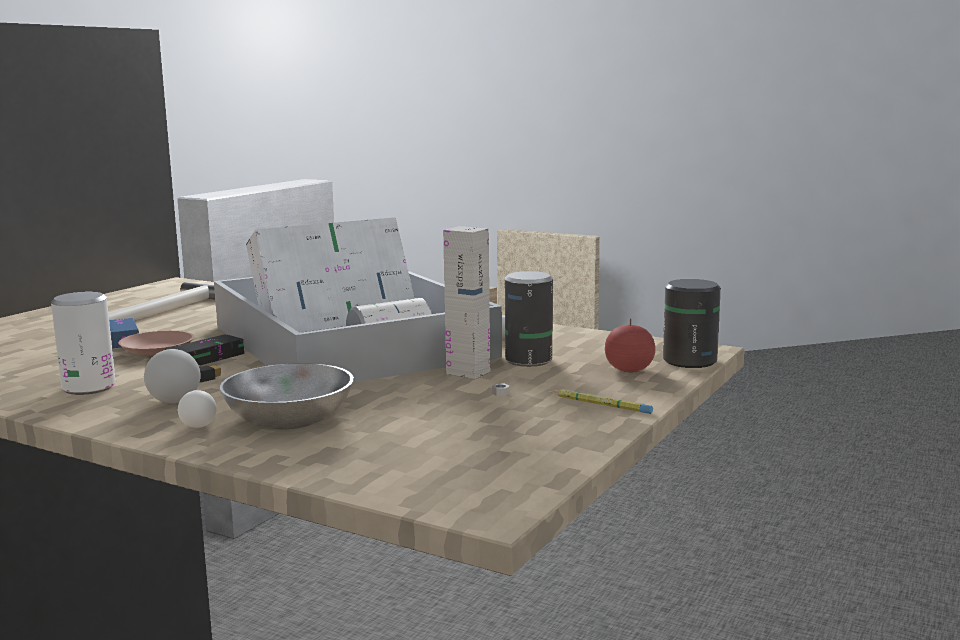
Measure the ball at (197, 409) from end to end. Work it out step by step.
Actual size ≈ 4.1 cm
Opposite edges: (178, 409), (216, 409)
Size in pixels = 216 - 178 = 38 px
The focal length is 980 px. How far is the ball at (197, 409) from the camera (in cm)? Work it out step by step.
Distance = focal length × actual size / size in pixels = 980 × 4.1 / 38 = 105.7 cm
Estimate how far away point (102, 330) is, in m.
1.246
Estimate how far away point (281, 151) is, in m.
3.757
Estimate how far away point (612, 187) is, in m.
4.192
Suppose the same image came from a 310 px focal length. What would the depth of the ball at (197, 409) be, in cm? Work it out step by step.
Distance = focal length × actual size / size in pixels = 310 × 4.1 / 38 = 33.4 cm
